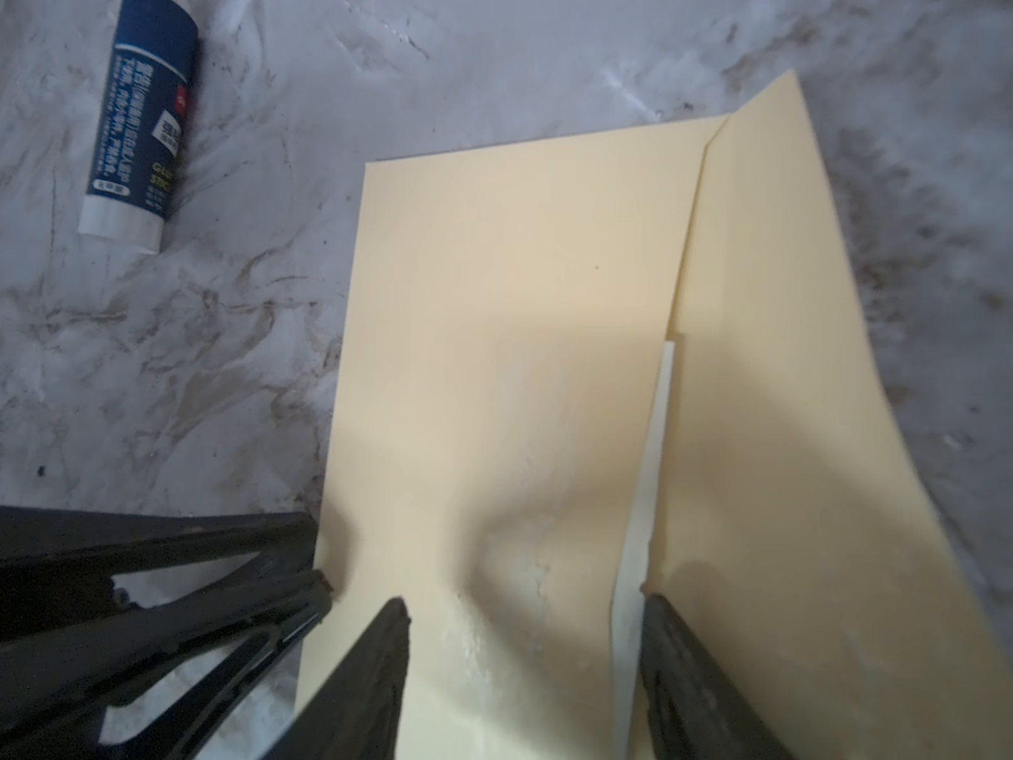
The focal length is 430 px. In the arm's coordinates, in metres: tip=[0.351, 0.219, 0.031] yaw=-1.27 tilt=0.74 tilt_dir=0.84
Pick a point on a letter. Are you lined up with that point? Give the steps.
Letter: at (633, 564)
Spot straight below the gripper: (542, 600)
Error right in the picture ≈ 0.022 m
Error up in the picture ≈ 0.010 m
Picture right, in the arm's axes = (cos(yaw), sin(yaw)) = (cos(-1.27), sin(-1.27)) = (0.296, -0.955)
Picture up, in the arm's axes = (-sin(yaw), cos(yaw)) = (0.955, 0.296)
Move = error right × picture right + error up × picture up = 0.022 × (0.296, -0.955) + 0.010 × (0.955, 0.296) = (0.016, -0.018) m
New position = tip + move = (0.351, 0.219) + (0.016, -0.018) = (0.367, 0.201) m
Distance to move = √(0.016² + (-0.018)²) = 0.024 m
Lined up (within 0.02 m)? 0.024 ≥ 0.02, so no
